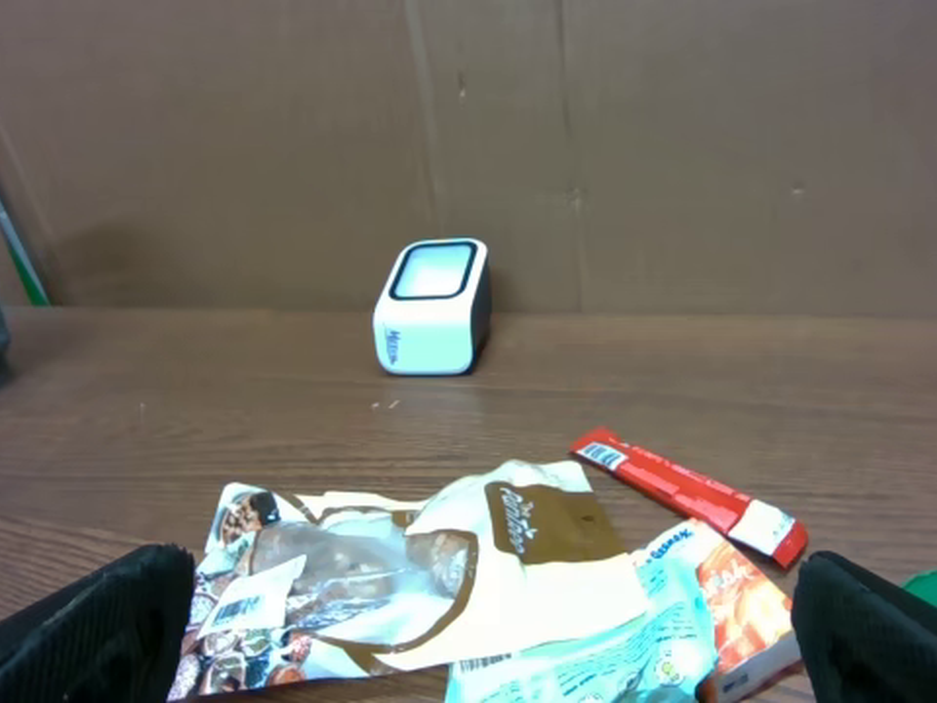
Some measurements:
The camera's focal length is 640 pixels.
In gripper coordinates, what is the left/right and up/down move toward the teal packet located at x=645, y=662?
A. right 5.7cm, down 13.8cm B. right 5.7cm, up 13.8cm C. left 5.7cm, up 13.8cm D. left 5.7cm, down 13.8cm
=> A.
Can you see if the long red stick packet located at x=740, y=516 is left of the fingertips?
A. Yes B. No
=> B.
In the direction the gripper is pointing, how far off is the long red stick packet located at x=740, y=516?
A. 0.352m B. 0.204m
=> B.
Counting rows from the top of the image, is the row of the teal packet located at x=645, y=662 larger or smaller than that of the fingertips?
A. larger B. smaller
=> A.
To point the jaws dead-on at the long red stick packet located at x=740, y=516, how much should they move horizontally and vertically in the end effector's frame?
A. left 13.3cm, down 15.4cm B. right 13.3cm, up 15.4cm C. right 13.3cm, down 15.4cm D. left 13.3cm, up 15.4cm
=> C.
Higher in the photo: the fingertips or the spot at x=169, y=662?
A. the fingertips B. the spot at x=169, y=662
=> A.
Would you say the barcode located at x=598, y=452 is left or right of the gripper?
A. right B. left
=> A.
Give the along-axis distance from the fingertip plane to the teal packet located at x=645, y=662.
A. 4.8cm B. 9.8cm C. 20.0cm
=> B.
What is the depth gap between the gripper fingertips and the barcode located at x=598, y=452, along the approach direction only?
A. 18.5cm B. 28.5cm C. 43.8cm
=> B.
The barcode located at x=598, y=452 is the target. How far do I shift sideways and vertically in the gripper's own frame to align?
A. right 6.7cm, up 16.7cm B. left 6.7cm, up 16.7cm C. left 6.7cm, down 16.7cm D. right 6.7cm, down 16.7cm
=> D.
